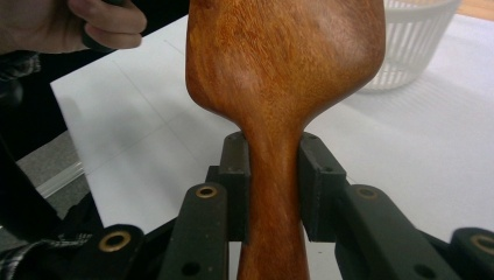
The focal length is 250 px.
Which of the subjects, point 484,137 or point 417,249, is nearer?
point 417,249

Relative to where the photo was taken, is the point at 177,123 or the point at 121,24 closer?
the point at 121,24

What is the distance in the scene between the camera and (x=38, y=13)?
18.9cm

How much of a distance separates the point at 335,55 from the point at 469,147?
218 millimetres

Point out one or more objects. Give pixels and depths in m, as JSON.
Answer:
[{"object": "narrow handle", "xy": [274, 198], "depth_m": 0.082}]

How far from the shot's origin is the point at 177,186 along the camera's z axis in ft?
0.84

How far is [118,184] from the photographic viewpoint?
27.1 cm

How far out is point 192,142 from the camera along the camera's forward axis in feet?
0.95

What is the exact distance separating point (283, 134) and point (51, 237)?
15.43 inches

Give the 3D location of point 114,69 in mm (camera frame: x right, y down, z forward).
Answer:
(-222, -118, 425)

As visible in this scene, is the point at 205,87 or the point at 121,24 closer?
the point at 205,87

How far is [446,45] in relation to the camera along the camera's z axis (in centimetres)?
31.1

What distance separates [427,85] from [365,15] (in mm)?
247

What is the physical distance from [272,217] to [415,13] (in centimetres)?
22.4

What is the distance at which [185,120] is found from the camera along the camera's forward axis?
31.5 centimetres

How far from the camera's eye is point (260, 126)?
8.8 centimetres

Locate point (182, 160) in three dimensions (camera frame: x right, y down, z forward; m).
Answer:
(-0.070, 0.023, 0.276)

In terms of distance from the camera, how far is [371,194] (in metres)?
0.07
